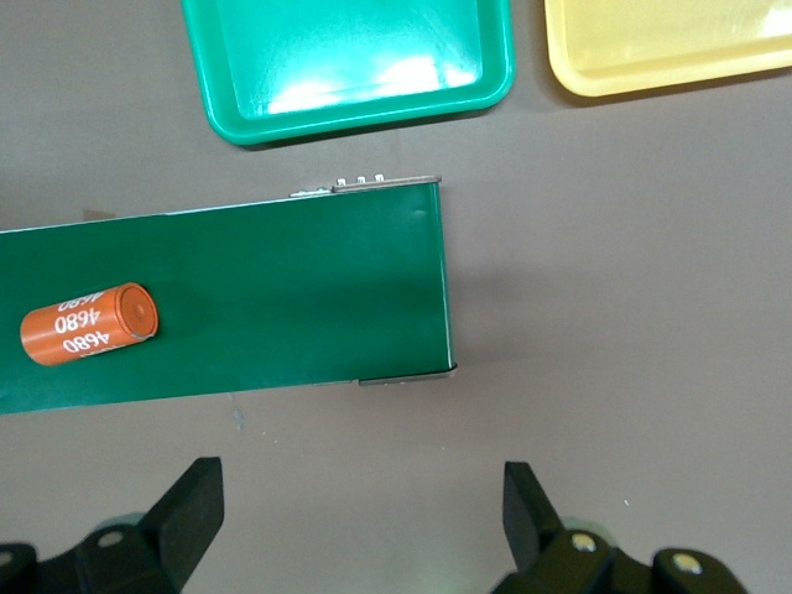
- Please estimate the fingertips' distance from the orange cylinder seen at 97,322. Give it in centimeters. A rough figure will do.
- The fingertips are 27 centimeters from the orange cylinder seen at 97,322.
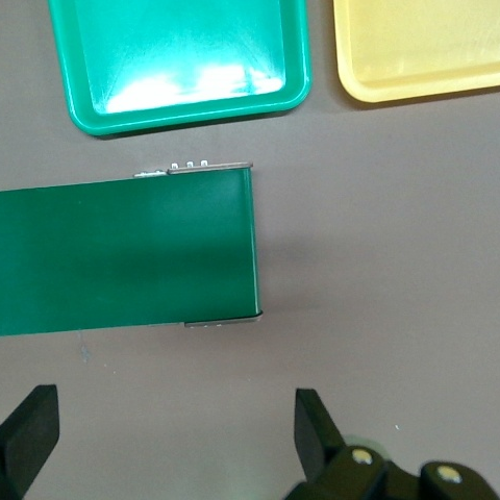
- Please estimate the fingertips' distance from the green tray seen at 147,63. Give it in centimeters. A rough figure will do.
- The fingertips are 38 centimeters from the green tray seen at 147,63.
